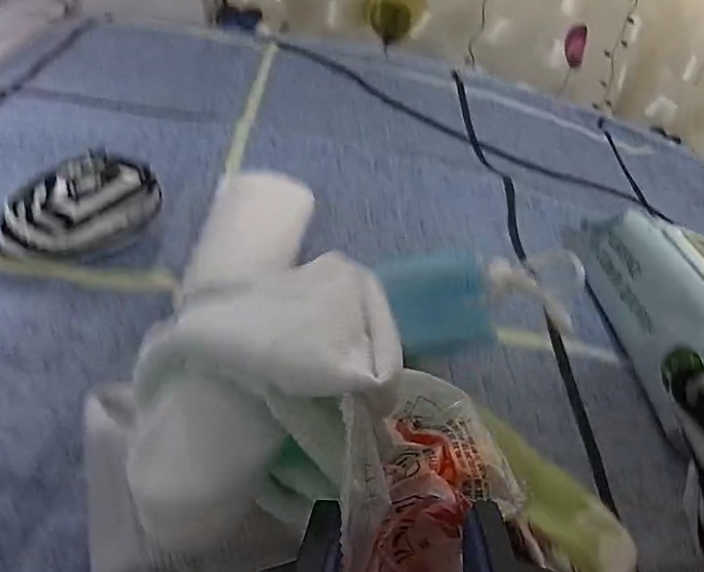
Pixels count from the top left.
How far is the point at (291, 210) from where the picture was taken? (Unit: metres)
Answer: 0.277 metres
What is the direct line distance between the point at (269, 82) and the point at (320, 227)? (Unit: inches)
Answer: 7.2 inches
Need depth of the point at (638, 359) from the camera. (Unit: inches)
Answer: 10.8 inches
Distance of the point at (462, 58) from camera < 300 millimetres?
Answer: nope
